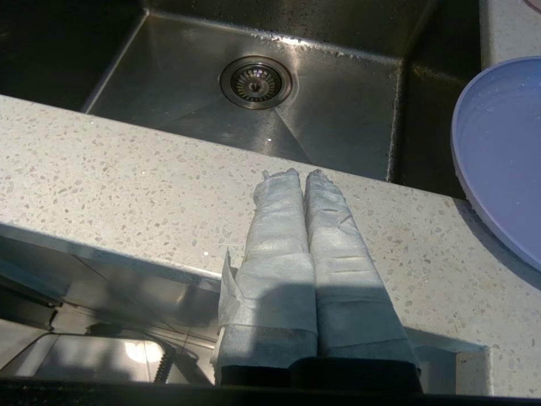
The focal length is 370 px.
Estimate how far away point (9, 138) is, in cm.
27.4
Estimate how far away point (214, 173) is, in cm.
26.7
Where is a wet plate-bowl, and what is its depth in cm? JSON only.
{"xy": [537, 123], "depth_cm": 28.1}
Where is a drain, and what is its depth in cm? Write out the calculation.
Pixel: (255, 79)
Endpoints: (220, 82), (291, 82)
Apparent size = 291 - 220 = 71 px
Real size ≈ 12.4 cm
Distance = focal length · real size / apparent size = 370 · 12.4 / 71 = 64.6 cm
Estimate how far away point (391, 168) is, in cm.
54.7
